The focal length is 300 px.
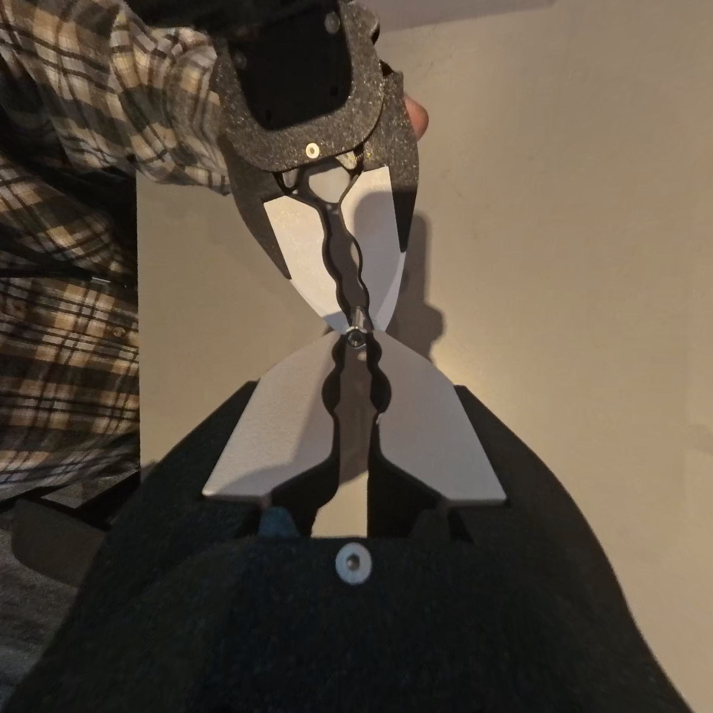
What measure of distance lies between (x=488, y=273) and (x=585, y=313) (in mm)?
81

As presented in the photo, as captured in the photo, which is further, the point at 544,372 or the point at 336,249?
the point at 336,249

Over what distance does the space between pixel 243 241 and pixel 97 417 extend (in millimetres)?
257

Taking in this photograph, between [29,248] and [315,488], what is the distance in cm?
39.9

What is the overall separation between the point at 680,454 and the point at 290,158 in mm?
341

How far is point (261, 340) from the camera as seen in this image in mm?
288

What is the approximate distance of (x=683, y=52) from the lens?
21.8cm

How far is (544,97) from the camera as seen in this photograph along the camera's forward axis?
23.5cm

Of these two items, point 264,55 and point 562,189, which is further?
point 562,189

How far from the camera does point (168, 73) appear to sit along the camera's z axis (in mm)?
204

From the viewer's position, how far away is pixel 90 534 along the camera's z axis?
390mm

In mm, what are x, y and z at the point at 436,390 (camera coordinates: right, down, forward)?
(25, 11, 93)

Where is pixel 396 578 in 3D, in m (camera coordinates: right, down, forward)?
(0.006, 0.035, 0.047)

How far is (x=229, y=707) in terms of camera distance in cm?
3.6

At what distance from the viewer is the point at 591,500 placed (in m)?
0.245

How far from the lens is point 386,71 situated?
141mm

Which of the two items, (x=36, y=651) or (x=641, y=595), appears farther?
(x=36, y=651)
